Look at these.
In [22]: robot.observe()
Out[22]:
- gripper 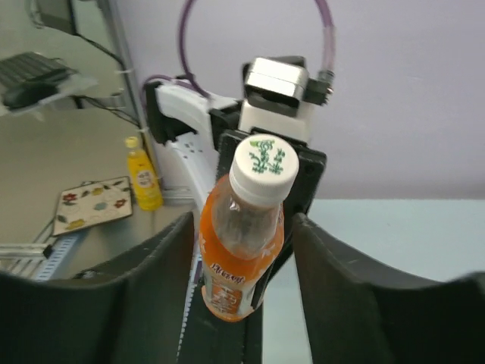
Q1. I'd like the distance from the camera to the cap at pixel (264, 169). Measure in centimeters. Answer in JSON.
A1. {"result_cm": 12.6}

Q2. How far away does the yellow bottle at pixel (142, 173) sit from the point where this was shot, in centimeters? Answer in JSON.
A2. {"result_cm": 78.4}

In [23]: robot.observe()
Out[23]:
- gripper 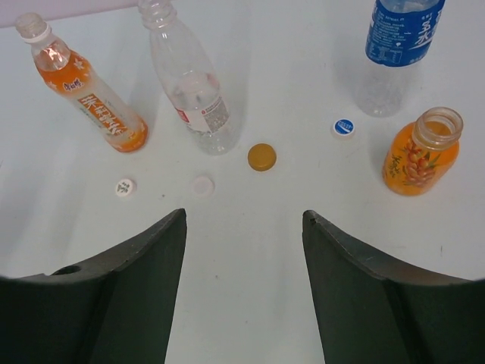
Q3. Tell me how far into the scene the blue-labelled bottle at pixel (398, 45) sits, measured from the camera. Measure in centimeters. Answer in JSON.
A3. {"result_cm": 31.4}

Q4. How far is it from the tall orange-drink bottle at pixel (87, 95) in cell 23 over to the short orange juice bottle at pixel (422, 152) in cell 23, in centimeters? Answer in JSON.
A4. {"result_cm": 38.1}

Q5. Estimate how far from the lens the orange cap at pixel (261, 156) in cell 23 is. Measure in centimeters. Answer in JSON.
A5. {"result_cm": 42.0}

